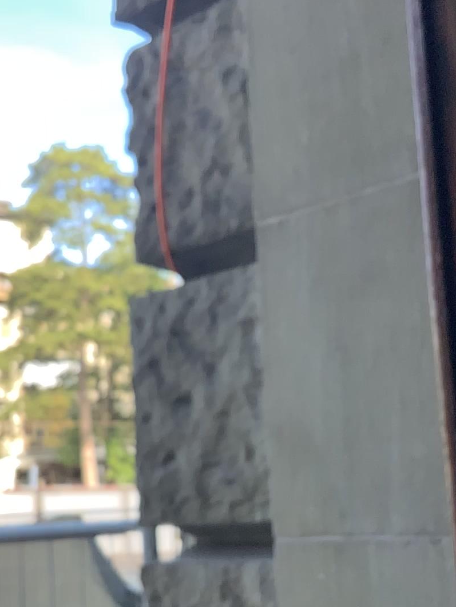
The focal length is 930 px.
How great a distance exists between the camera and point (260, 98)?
157 cm

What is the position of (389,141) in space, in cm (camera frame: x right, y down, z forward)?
(24, -24, 140)

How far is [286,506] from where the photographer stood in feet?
4.65

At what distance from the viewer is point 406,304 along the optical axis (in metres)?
1.33

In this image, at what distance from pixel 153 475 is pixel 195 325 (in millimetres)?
292

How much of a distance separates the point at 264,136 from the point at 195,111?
10.2 inches

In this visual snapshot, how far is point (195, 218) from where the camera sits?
173 centimetres

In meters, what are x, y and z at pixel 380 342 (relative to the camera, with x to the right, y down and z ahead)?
(0.22, 0.06, 1.35)

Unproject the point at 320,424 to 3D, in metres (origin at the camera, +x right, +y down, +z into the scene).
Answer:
(0.14, 0.18, 1.39)

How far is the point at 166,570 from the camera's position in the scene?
5.51 feet

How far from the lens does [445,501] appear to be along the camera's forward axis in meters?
1.22

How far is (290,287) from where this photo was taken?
1473 millimetres

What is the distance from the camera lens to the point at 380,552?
1.30m

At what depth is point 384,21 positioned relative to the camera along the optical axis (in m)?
1.44
